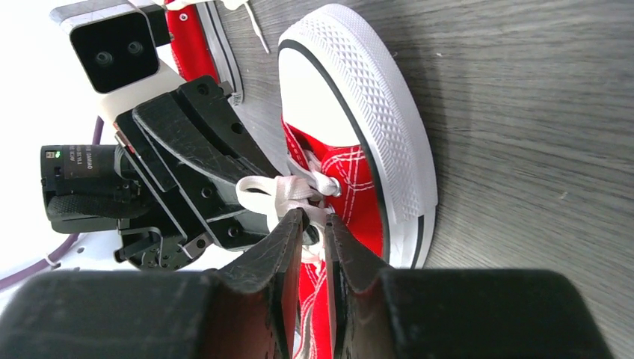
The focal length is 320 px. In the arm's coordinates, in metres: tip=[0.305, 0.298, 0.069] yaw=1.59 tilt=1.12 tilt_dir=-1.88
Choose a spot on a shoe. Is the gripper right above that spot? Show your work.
Shoe: pixel (359, 152)
Going straight down, the gripper lands at: (404, 187)
Gap right in the image ≈ 0.010 m (as if seen from straight overhead; perspective puts the point's pixel left of the landing spot)
Gap up in the image ≈ 0.034 m
Image right, in the arm's axes = (cos(yaw), sin(yaw)) = (cos(1.59), sin(1.59)) = (-0.019, 1.000)
Image up, in the arm's axes = (-sin(yaw), cos(yaw)) = (-1.000, -0.019)
Move = gap right × image right + gap up × image up = 0.010 × (-0.019, 1.000) + 0.034 × (-1.000, -0.019) = (-0.034, 0.009) m
New position = tip + move = (0.305, 0.298) + (-0.034, 0.009) = (0.271, 0.307) m
Length of the move = √((-0.034)² + 0.009²) = 0.035 m
Lined up (within 0.02 m)? 0.035 ≥ 0.02, so no
